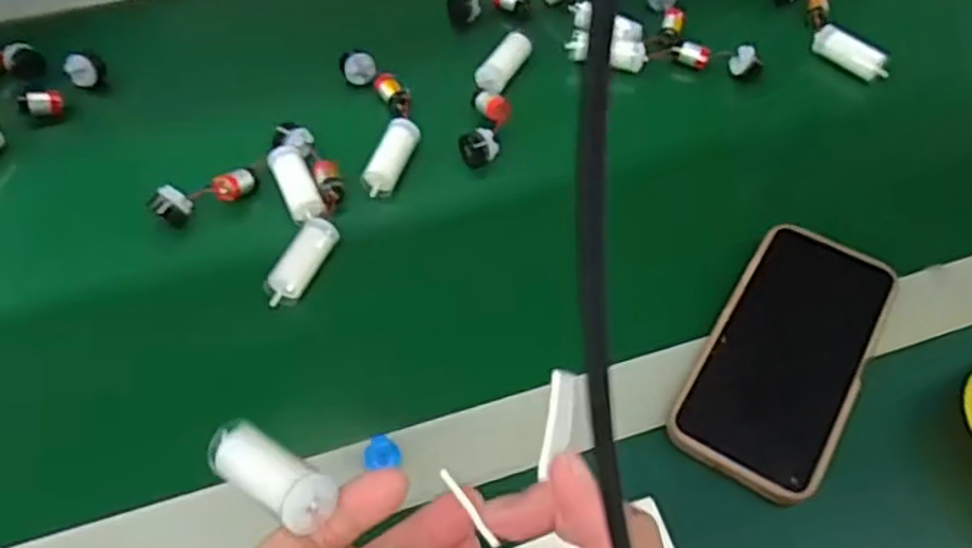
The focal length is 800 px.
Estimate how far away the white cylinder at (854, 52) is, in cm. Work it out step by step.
Opposite edges: (814, 33), (888, 75)
Real size across the line of sight ~ 6.2 cm
Size in pixels = sqrt((888 - 814)**2 + (75 - 33)**2) = 85 px
Depth = focal length * real size / size in pixels = 800 * 6.2 / 85 = 58.4 cm
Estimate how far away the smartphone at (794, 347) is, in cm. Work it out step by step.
Opposite edges: (848, 247), (734, 479)
Real size across the line of sight ~ 13.9 cm
Size in pixels = sqrt((848 - 734)**2 + (479 - 247)**2) = 258 px
Depth = focal length * real size / size in pixels = 800 * 13.9 / 258 = 43.1 cm
